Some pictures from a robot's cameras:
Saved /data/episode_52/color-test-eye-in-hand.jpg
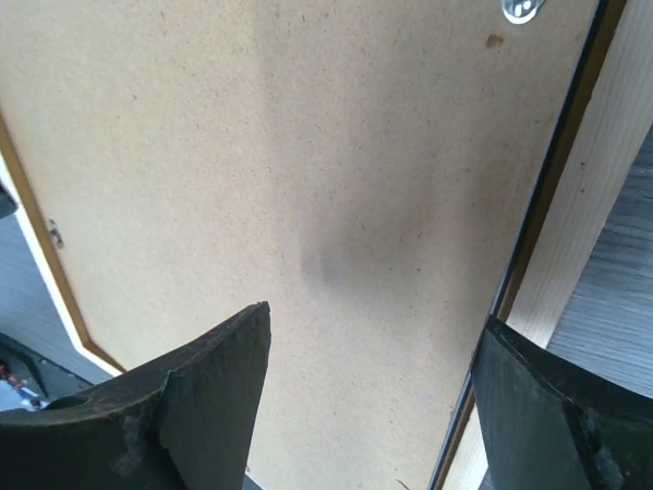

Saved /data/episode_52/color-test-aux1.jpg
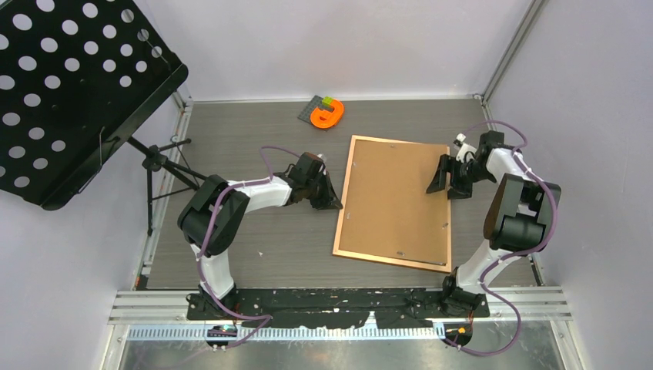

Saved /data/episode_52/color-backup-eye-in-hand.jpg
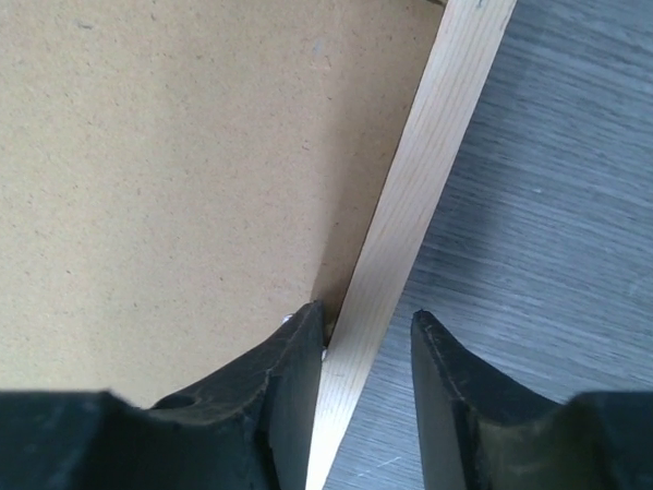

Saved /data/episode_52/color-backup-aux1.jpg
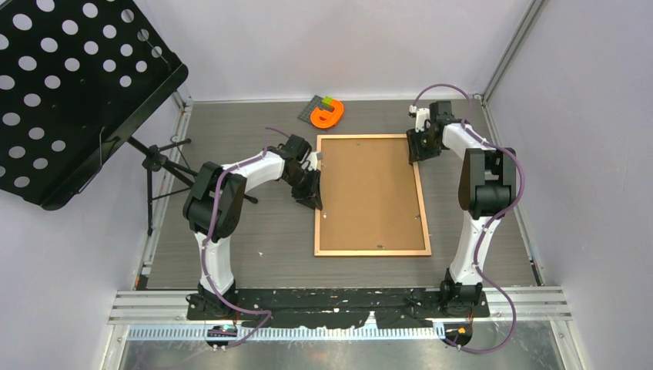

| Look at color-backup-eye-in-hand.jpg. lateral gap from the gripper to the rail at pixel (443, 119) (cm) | right 2.0 |
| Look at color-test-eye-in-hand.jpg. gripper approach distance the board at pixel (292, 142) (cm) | 6.4 |
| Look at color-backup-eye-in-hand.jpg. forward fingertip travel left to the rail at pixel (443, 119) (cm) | 2.2 |
